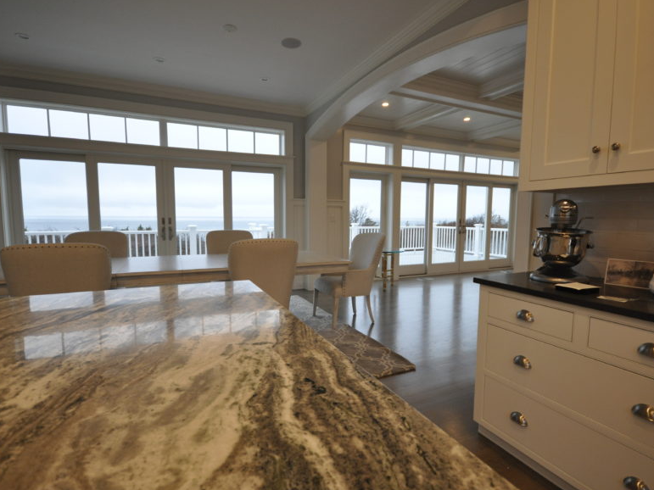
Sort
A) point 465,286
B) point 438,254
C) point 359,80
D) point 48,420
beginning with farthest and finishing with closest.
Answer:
1. point 438,254
2. point 465,286
3. point 359,80
4. point 48,420

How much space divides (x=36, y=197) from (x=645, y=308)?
5.19 m

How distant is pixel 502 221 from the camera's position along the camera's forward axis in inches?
266

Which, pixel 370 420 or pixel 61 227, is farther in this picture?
pixel 61 227

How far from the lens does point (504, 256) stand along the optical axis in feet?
22.4

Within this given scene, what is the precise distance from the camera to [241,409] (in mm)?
450

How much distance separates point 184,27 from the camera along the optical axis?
9.03ft

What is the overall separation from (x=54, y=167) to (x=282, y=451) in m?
4.74

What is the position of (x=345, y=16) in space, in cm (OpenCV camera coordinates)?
(15, -183, 262)

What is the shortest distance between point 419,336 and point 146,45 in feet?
12.1

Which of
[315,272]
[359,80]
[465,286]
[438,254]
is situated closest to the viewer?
[315,272]

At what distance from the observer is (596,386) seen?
3.94 ft

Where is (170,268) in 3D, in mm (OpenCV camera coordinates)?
(-1102, 166, 2318)

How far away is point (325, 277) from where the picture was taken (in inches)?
135

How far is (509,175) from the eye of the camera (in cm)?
664

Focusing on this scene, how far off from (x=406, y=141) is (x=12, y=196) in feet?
17.5

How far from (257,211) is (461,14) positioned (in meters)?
3.36

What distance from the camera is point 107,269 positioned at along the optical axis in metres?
1.93

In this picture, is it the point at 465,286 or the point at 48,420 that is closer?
the point at 48,420

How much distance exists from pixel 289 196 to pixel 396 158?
2.01m

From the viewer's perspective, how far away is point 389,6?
248cm

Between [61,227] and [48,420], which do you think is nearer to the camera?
[48,420]

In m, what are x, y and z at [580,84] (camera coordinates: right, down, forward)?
(1.06, -0.67, 1.37)
